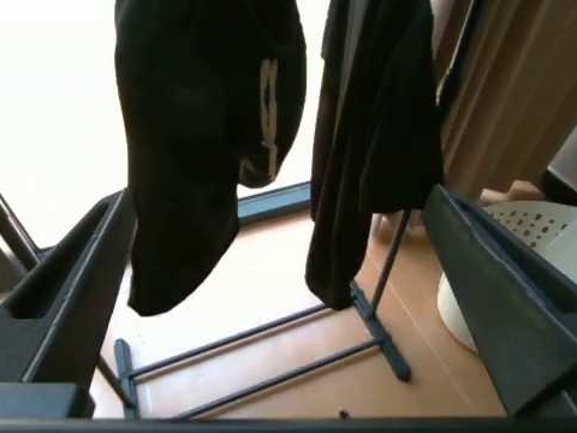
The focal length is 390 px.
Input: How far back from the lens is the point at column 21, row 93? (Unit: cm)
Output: ~95.6 centimeters
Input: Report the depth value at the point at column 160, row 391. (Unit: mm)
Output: ~1098 millimeters
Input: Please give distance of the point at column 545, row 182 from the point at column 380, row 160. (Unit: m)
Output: ~1.601 meters
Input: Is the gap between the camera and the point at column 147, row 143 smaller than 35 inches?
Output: Yes
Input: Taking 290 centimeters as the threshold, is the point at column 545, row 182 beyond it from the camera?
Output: No
